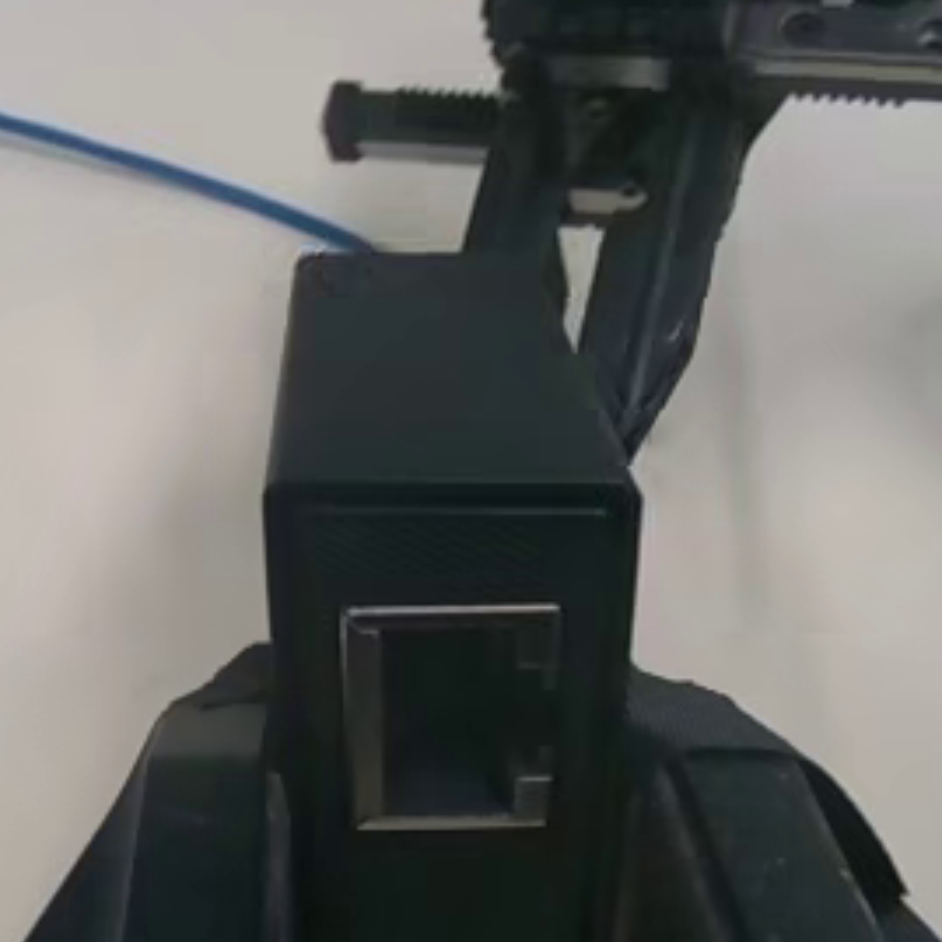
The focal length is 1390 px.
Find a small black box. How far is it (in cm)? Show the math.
Position in the image: (449, 488)
Opposite edges: (278, 745), (618, 745)
Apparent span = 618 - 278 = 340 px
Real span ~ 1.9 cm
Distance = focal length * real span / apparent span = 1390 * 1.9 / 340 = 7.8 cm
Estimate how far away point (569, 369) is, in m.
0.091
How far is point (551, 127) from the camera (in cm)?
23.4
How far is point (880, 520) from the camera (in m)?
0.352
